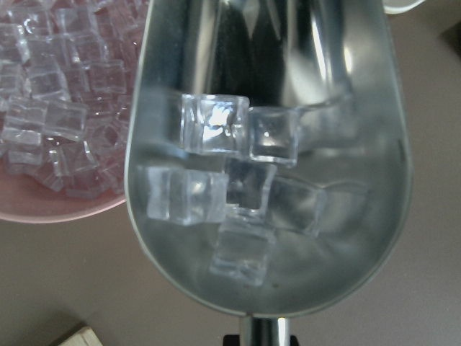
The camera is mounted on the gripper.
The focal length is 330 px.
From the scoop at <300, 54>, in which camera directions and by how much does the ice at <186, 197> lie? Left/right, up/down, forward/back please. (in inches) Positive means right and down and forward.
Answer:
(-1.8, +2.3, -0.2)
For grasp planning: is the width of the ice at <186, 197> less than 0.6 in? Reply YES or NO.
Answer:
NO
